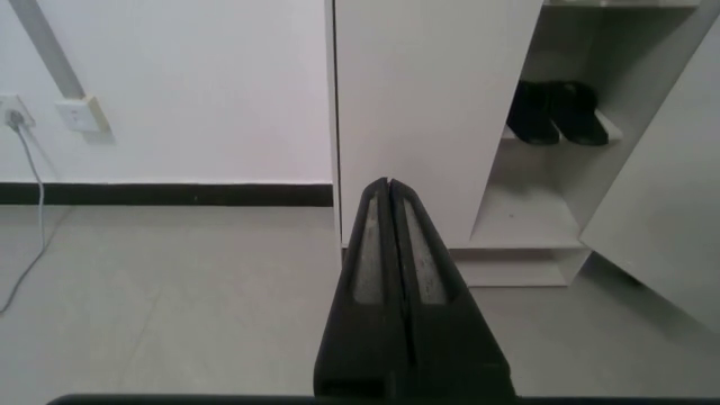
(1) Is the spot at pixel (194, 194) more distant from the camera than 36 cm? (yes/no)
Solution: yes
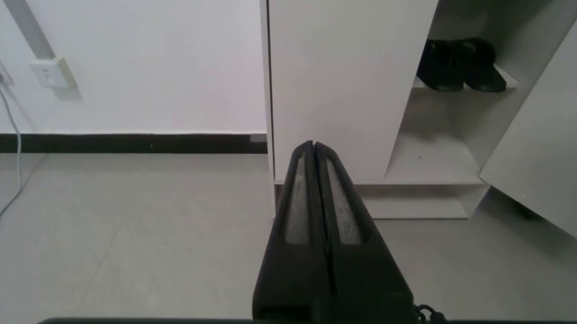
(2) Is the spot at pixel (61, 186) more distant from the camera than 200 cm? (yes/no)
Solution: no
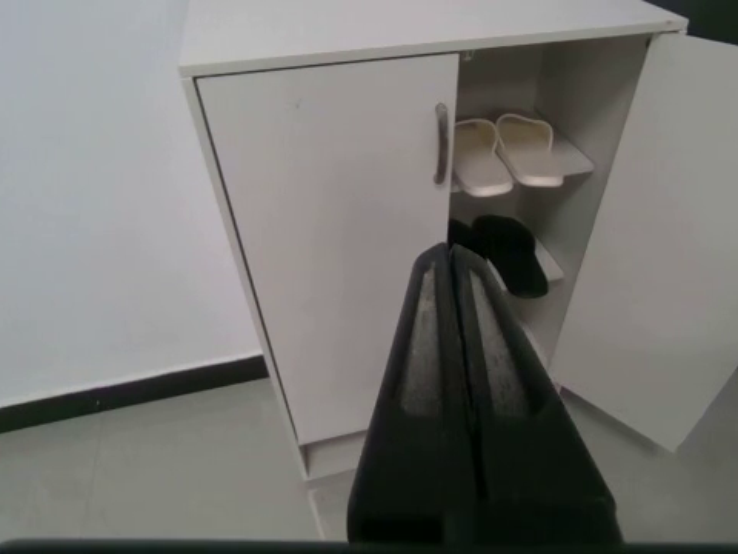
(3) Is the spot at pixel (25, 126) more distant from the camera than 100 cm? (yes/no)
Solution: no
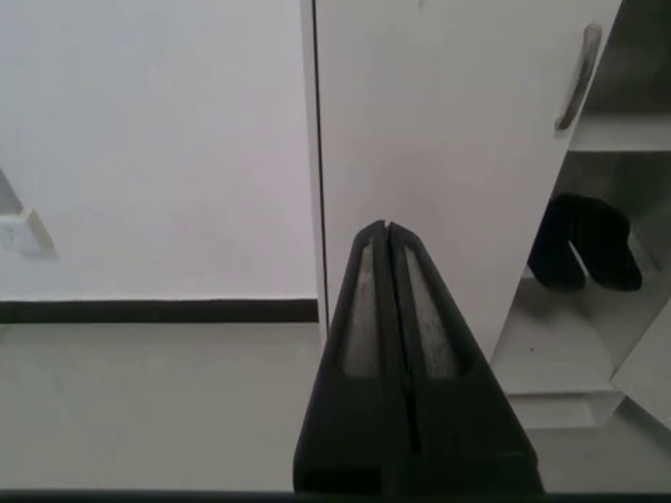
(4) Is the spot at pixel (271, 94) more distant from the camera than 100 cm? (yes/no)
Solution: no
